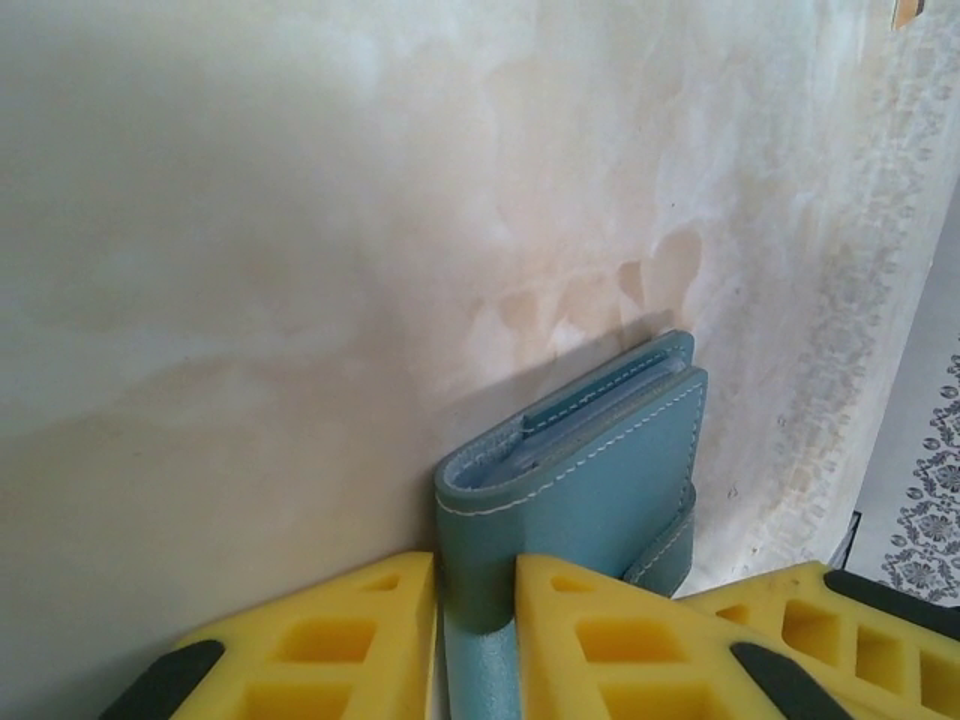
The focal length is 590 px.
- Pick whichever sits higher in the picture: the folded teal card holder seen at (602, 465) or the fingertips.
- The folded teal card holder seen at (602, 465).
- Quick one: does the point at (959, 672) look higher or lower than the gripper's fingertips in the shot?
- Lower.
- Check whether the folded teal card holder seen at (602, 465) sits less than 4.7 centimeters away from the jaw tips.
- Yep.
